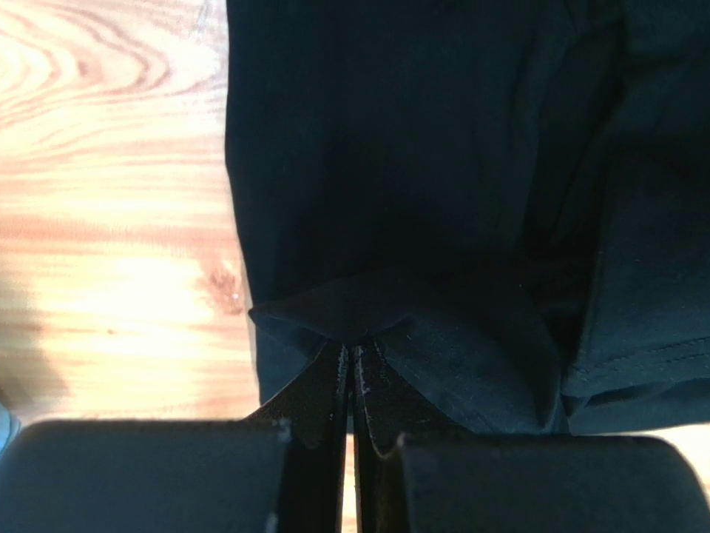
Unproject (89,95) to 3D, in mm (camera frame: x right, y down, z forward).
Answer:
(-87, -56, 156)

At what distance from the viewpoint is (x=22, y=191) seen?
18.1 cm

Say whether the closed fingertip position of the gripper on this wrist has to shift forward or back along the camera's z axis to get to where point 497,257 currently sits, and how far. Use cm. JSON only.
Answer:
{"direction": "forward", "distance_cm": 2.8}

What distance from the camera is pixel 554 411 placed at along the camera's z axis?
16.1 cm

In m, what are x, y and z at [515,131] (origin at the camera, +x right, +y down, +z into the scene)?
(0.050, -0.042, 0.150)

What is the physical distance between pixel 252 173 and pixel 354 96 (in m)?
0.04

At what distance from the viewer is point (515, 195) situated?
16.3 centimetres

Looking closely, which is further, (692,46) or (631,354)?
(631,354)

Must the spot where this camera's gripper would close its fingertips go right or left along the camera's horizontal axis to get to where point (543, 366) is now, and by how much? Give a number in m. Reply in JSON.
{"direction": "right", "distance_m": 0.063}

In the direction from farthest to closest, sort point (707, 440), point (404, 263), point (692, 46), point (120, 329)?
1. point (707, 440)
2. point (120, 329)
3. point (404, 263)
4. point (692, 46)

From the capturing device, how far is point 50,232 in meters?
0.19

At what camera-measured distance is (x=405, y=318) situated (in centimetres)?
14.6

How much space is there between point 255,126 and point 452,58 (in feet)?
0.21

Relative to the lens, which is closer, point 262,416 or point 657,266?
point 262,416

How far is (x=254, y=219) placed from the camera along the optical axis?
17.7 centimetres

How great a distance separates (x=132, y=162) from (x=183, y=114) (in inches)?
1.14

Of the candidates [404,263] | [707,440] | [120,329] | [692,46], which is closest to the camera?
[692,46]

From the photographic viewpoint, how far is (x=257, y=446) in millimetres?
32

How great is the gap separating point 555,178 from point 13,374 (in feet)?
0.94

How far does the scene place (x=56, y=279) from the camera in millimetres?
210

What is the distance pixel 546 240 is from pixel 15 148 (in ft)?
0.64

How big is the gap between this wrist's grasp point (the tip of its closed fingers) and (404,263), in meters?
0.04

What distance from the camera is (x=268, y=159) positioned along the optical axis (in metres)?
0.16

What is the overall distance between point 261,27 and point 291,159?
0.04 metres

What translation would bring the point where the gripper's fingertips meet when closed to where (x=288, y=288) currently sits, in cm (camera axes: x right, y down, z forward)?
(-2.6, -1.2, 4.3)

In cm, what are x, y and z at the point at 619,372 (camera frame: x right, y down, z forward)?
(9.2, 3.7, 16.6)

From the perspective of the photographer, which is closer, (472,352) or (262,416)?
(262,416)
